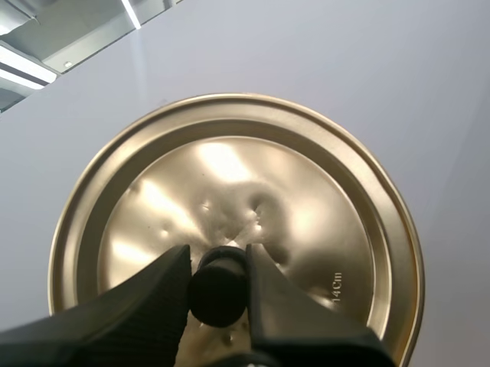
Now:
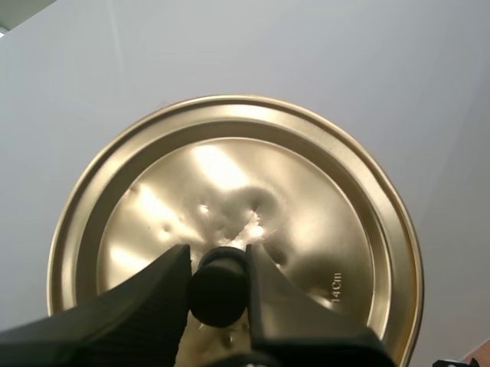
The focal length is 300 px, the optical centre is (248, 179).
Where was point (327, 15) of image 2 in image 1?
[334, 52]
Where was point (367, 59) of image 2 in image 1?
[370, 90]
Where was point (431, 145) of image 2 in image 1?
[433, 169]
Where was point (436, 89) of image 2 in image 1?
[436, 116]
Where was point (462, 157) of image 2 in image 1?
[463, 180]
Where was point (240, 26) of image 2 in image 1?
[255, 61]
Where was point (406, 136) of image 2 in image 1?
[409, 160]
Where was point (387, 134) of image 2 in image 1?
[390, 158]
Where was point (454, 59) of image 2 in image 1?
[452, 90]
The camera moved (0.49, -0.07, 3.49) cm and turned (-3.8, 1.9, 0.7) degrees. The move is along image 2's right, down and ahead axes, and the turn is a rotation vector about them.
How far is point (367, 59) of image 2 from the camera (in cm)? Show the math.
Same point in image 1: (370, 90)
Lens distortion: small
Without the rotation = (370, 90) rotated by (3.8, -1.9, -0.7) degrees = (360, 68)
Shift in y = 68 - 59 = 9 px, too small to triangulate
Estimated depth ≈ 39.0 cm
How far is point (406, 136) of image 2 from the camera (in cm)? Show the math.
Same point in image 1: (409, 160)
Lens distortion: small
Without the rotation = (409, 160) rotated by (3.8, -1.9, -0.7) degrees = (397, 139)
Shift in x = 397 - 406 = -9 px, too small to triangulate
Estimated depth ≈ 41.9 cm
